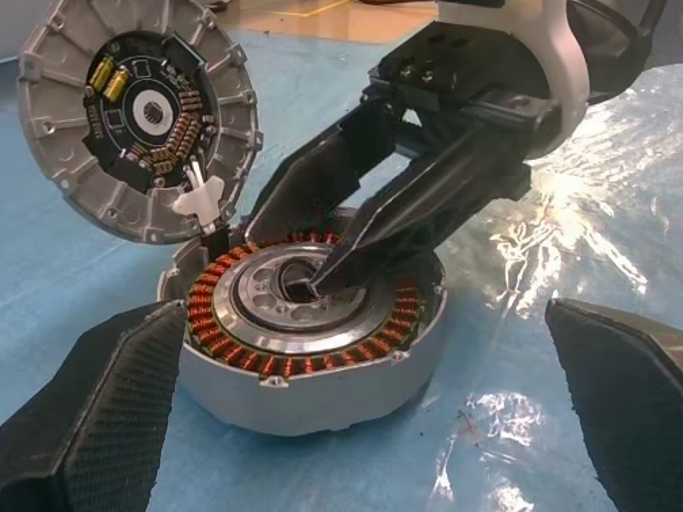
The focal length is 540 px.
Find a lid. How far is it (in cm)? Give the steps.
Pixel: (137, 94)
Opposite edges: (41, 24), (240, 192)
Apparent size = √((240 − 41)² + (192 − 24)²) = 260 px
Physical size ≈ 8.4 cm
Depth = focal length × physical size / apparent size = 540 × 8.4 / 260 = 17.4 cm
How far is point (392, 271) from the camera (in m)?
0.18
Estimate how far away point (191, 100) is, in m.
0.20
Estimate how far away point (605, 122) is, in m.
0.39
